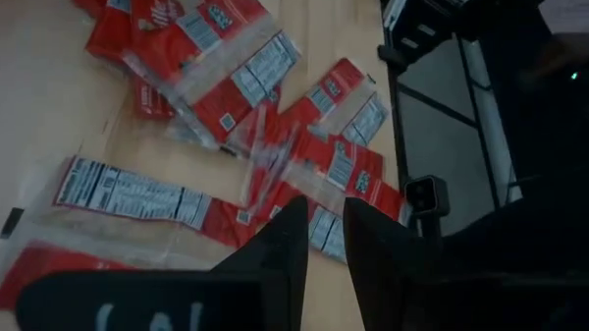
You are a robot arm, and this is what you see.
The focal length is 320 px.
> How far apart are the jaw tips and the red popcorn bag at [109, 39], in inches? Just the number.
10.4
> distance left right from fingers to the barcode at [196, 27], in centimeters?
left 10.2
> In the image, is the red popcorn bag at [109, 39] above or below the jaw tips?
above
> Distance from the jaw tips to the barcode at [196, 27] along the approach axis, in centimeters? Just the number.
20.3
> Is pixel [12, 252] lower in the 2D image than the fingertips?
yes
